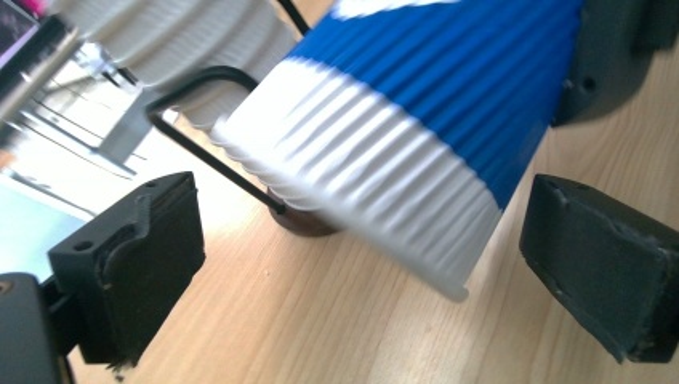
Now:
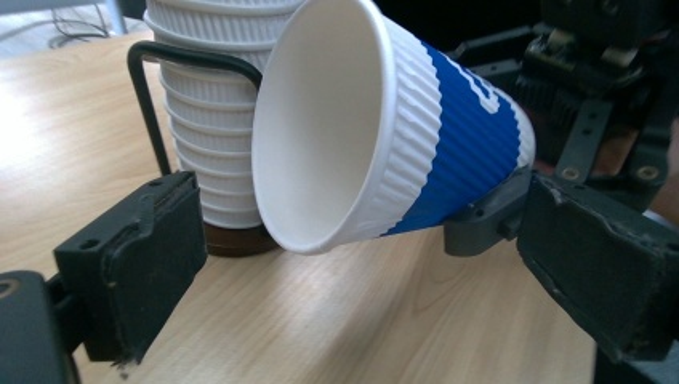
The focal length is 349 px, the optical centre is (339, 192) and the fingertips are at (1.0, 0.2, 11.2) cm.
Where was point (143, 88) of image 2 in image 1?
[180, 136]
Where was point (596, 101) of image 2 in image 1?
out of view
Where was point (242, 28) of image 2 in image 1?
[189, 39]
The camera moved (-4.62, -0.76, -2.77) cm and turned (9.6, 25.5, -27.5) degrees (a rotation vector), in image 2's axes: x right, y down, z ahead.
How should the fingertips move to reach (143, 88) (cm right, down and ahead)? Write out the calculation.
Match in image 1: (180, 136)
Lens distortion: small
With the camera's turn undone = (180, 136) rotated by (-9.6, -25.5, 27.5) degrees = (-3, 51)
Parallax in x = -3 − 143 = -146 px
Pixels from centre = -3 − 339 = -342 px
Depth = (focal length × move right − pixels from centre × move ahead) / parallax = (349 × (-4.62) − (-342) × (-2.77)) / (-146) = (-1612.38 − 947.34) / (-146) = -2559.72 / (-146) = 17.5 cm
Right of the camera = (x − centre x) × depth / focal length = (143 − 339) × 17.5 / 349 = -9.8 cm
Down from the camera = (y − centre y) × depth / focal length = (88 − 192) × 17.5 / 349 = -5.2 cm
Offset = (right, down, depth) − fingertips = (-9.8, -5.2, 17.5) − (1.0, 0.2, 11.2) = (-10.8, -5.4, 6.3) cm
Between the fingers? no
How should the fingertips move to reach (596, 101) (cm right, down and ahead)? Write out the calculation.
Match in image 1: out of view, so can't triangulate
Depth ≈ 14.1 cm
Right of the camera = (x − centre x) × depth / focal length = (596 − 339) × 14.1 / 349 = 10.4 cm
Down from the camera = (y − centre y) × depth / focal length = (101 − 192) × 14.1 / 349 = -3.7 cm
Offset = (right, down, depth) − fingertips = (10.4, -3.7, 14.1) − (1.0, 0.2, 11.2) = (9.4, -3.9, 2.9) cm
Between the fingers? no
